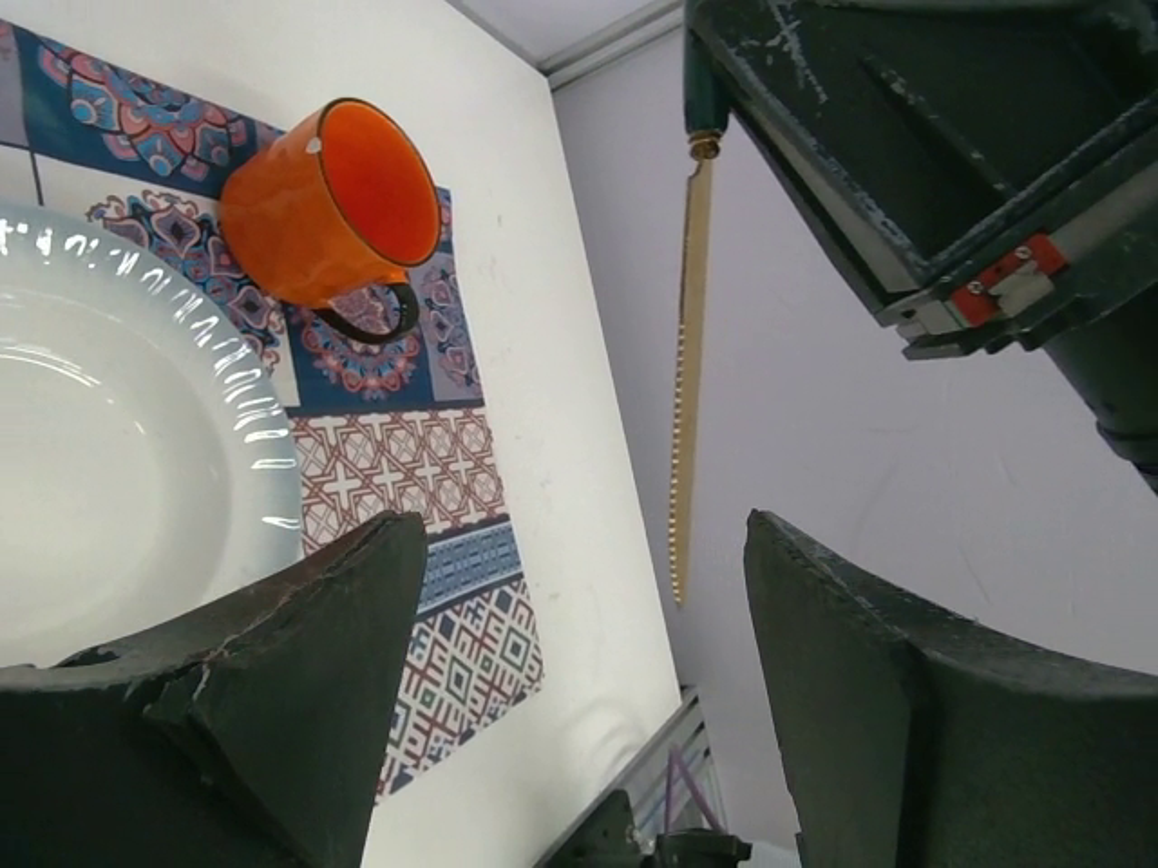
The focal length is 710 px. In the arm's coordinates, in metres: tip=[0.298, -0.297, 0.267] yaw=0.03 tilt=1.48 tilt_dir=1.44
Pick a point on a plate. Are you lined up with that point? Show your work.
Plate: at (151, 483)
Spot straight below the gripper: (18, 647)
Error right in the picture ~ 0.024 m
Error up in the picture ~ 0.075 m
Picture right, in the arm's axes = (cos(yaw), sin(yaw)) = (cos(0.03), sin(0.03)) = (1.000, 0.030)
Picture up, in the arm's axes = (-sin(yaw), cos(yaw)) = (-0.030, 1.000)
Move = error right * picture right + error up * picture up = 0.024 * (1.000, 0.030) + 0.075 * (-0.030, 1.000) = (0.022, 0.076) m
Target = tip + move = (0.298, -0.297) + (0.022, 0.076) = (0.320, -0.221) m
Length of the move = sqrt(0.022**2 + 0.076**2) = 0.079 m
Lined up (within 0.02 m)? 0.079 >= 0.02, so no
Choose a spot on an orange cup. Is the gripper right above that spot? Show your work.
Orange cup: at (332, 212)
Spot straight below the gripper: (18, 647)
Error right in the picture ~ 0.027 m
Error up in the picture ~ 0.202 m
Picture right, in the arm's axes = (cos(yaw), sin(yaw)) = (cos(0.03), sin(0.03)) = (1.000, 0.030)
Picture up, in the arm's axes = (-sin(yaw), cos(yaw)) = (-0.030, 1.000)
Move = error right * picture right + error up * picture up = 0.027 * (1.000, 0.030) + 0.202 * (-0.030, 1.000) = (0.021, 0.203) m
Target = tip + move = (0.298, -0.297) + (0.021, 0.203) = (0.319, -0.094) m
Length of the move = sqrt(0.021**2 + 0.203**2) = 0.204 m
Lined up (within 0.02 m)? 0.204 >= 0.02, so no
